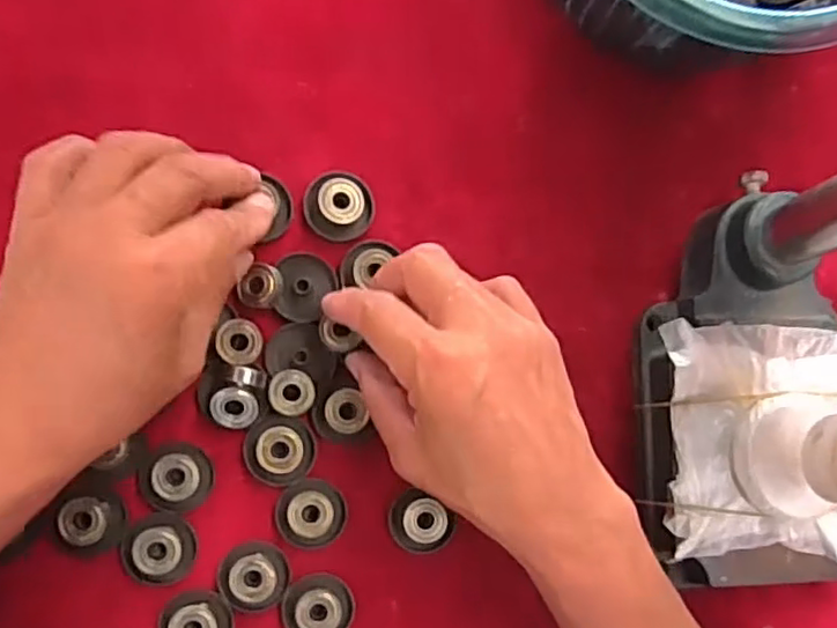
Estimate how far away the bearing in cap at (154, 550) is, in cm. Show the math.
Endpoints: (121, 550), (197, 550)
Physical size ≈ 3.4 cm
Size in pixels = 197 - 121 = 76 px
Focal length ≈ 720 px
Distance from the camera = focal length × physical size / size in pixels = 720 × 3.4 / 76 = 32.2 cm
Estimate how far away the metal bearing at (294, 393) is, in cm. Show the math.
Endpoints: (267, 393), (316, 393)
Physical size ≈ 2.3 cm
Size in pixels = 316 - 267 = 49 px
Distance from the camera = focal length × physical size / size in pixels = 720 × 2.3 / 49 = 33.8 cm
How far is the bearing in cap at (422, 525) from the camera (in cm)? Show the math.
Endpoints: (390, 509), (449, 538)
Physical size ≈ 3.2 cm
Size in pixels = √((449 - 390)² + (538 - 509)²) = 66 px
Distance from the camera = focal length × physical size / size in pixels = 720 × 3.2 / 66 = 34.9 cm
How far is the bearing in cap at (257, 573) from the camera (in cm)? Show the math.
Endpoints: (217, 577), (289, 577)
Physical size ≈ 3.3 cm
Size in pixels = 289 - 217 = 72 px
Distance from the camera = focal length × physical size / size in pixels = 720 × 3.3 / 72 = 33.0 cm
